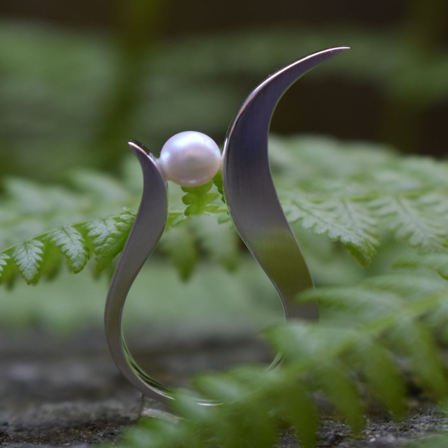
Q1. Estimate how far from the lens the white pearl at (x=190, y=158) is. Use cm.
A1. I'd estimate 8.0 centimeters.

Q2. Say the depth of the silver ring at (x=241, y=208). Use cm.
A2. The camera is 8.1 centimeters from the silver ring at (x=241, y=208).

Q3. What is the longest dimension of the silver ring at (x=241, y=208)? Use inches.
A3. My estimate is 1.6 inches.

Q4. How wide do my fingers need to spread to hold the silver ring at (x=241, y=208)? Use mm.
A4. About 24 millimeters, judging by the image.

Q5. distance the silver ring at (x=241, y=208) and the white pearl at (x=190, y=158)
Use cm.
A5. I get 0.7 centimeters.

